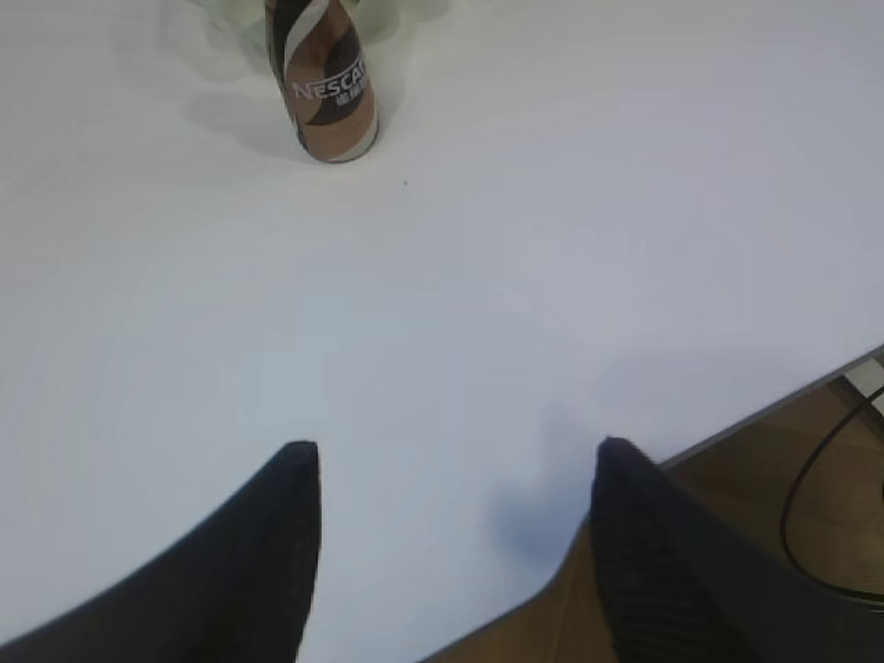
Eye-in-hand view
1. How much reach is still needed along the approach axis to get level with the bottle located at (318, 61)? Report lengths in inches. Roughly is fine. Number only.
13
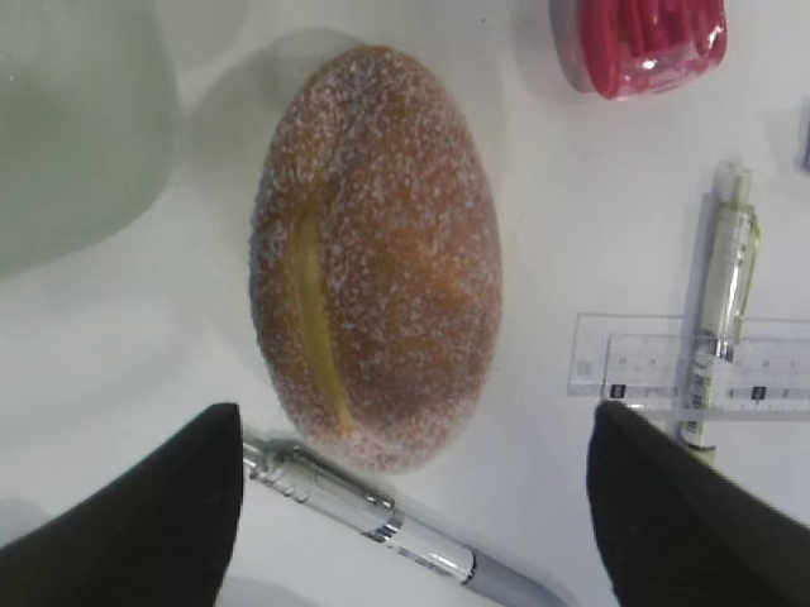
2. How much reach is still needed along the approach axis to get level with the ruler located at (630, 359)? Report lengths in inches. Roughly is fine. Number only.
3
